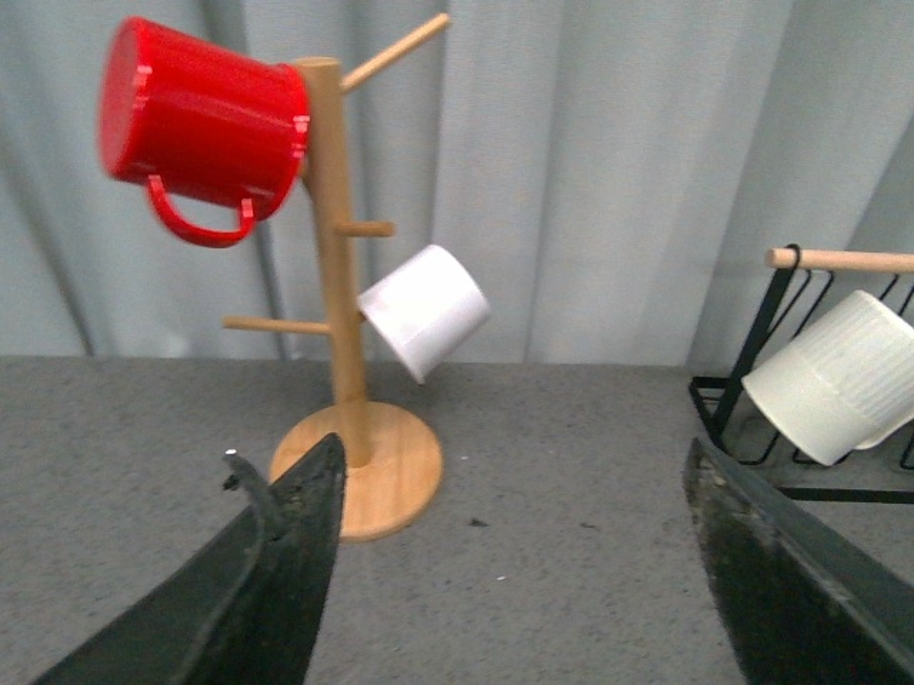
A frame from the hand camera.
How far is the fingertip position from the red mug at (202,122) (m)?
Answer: That's about 0.203 metres.
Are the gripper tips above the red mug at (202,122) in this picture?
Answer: No.
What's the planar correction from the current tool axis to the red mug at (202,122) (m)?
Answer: It's 0.113 metres to the left and 0.033 metres up in the gripper's frame.
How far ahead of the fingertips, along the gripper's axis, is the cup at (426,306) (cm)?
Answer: Close to 24.2 centimetres.
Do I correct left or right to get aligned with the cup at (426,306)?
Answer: The answer is left.
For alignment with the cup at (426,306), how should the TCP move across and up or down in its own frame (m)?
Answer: The alignment correction needed for the cup at (426,306) in gripper coordinates is 0.028 metres to the left and 0.086 metres down.
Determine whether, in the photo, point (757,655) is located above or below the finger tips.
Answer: Point (757,655) appears below the finger tips in the photo.
